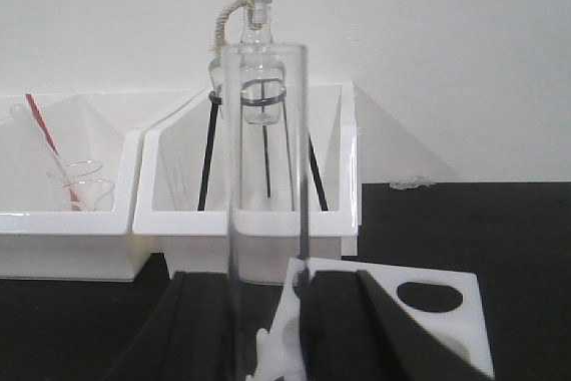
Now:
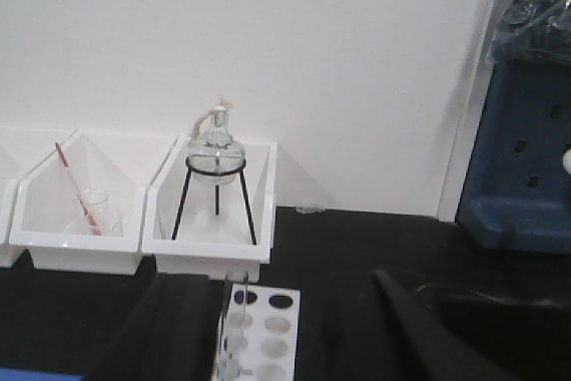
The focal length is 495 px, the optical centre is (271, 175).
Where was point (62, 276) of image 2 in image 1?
[22, 286]
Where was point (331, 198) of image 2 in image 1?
[442, 164]
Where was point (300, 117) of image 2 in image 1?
[385, 36]
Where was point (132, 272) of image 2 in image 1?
[129, 277]
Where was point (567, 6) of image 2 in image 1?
out of view
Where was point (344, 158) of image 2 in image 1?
[460, 97]
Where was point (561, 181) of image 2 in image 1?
out of view
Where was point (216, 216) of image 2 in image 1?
[269, 198]
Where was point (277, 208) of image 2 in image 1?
[360, 185]
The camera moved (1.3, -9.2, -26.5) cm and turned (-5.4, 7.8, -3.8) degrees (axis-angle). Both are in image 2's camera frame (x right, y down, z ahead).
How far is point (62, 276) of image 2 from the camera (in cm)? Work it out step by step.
In image 1: (22, 286)
Lens distortion: small
Corrected for the turn = (22, 286) rotated by (5.4, -7.8, 3.8) degrees = (-70, 225)
Shift in x = -70 - 62 = -132 px
Pixels from centre = -70 - 271 = -341 px
Depth = (focal length · move right - pixels from centre · move ahead) / shift = (495 · 1.3 - (-341) · (-26.5)) / (-132) = (643.5 - 9036.5) / (-132) = -8393 / (-132) = 63.6 cm
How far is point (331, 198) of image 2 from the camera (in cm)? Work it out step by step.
In image 1: (442, 164)
Lens distortion: small
Corrected for the turn = (442, 164) rotated by (5.4, -7.8, 3.8) degrees = (372, 127)
Shift in y = 127 - 198 = -71 px
Pixels from centre = 127 - 175 = -48 px
Depth = (focal length · move down - pixels from centre · move ahead) / shift = (495 · (-9.2) - (-48) · (-26.5)) / (-71) = (-4554 - 1272) / (-71) = -5826 / (-71) = 82.1 cm
